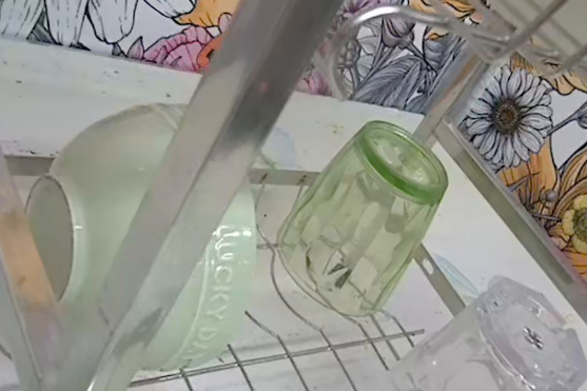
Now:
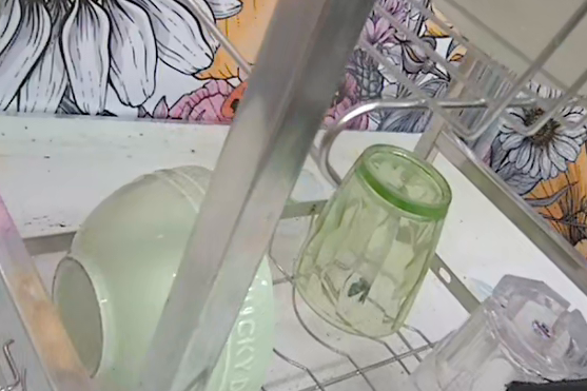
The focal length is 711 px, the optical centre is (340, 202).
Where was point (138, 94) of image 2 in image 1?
[115, 30]
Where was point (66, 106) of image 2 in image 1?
[40, 34]
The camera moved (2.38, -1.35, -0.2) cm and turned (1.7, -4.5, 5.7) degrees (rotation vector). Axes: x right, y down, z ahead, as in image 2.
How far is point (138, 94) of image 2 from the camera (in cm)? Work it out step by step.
In image 1: (115, 30)
Lens distortion: small, but non-square pixels can throw off triangulation
Depth by eye ≈ 65.7 cm
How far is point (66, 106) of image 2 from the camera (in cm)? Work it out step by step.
In image 1: (40, 34)
Lens distortion: small, but non-square pixels can throw off triangulation
Depth by eye ≈ 62.5 cm
